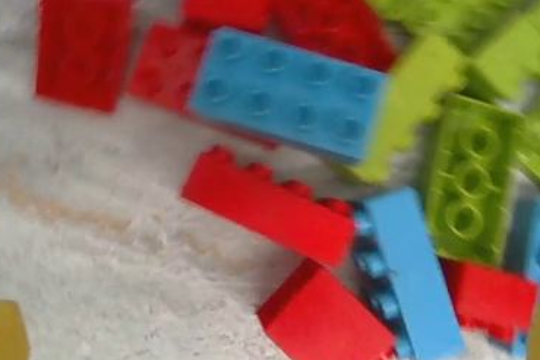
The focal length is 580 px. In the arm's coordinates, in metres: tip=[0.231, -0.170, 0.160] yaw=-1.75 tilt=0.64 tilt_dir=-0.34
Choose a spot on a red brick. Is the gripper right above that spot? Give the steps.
Red brick: pixel (328, 332)
Going straight down, the gripper lands at: (233, 267)
Error right in the image ≈ 0.033 m
Error up in the image ≈ -0.021 m
Image right, in the arm's axes = (cos(yaw), sin(yaw)) = (cos(-1.75), sin(-1.75)) = (-0.178, -0.984)
Image up, in the arm's axes = (-sin(yaw), cos(yaw)) = (0.984, -0.178)
Move = error right × image right + error up × image up = 0.033 × (-0.178, -0.984) + (-0.021) × (0.984, -0.178) = (-0.027, -0.029) m
Goal = tip + move = (0.231, -0.170) + (-0.027, -0.029) = (0.204, -0.199) m
Length of the move = √((-0.027)² + (-0.029)²) = 0.040 m
Lined up (within 0.02 m)? 0.040 ≥ 0.02, so no
